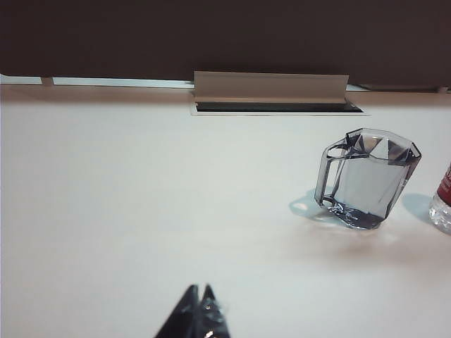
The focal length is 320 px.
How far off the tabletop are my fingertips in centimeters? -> ~17.9 cm
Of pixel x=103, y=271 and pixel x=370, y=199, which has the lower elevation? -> pixel x=103, y=271
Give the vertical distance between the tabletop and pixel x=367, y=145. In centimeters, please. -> ~8.4 cm
